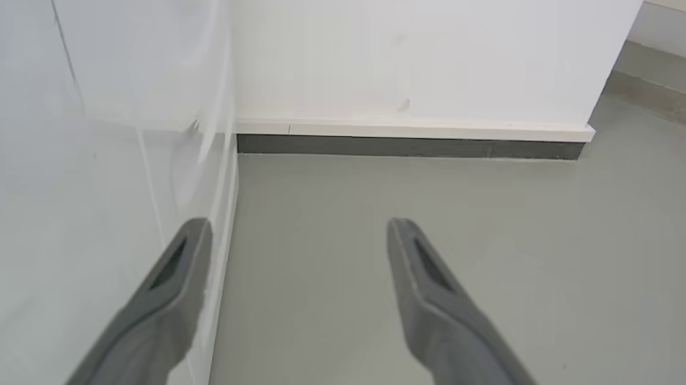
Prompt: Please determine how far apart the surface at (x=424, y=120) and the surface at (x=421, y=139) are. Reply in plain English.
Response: roughly 0.039 m

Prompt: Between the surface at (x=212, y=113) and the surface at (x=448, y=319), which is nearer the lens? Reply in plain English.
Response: The surface at (x=448, y=319).

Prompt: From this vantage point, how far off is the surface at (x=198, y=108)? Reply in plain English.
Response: Its depth is about 0.404 m.

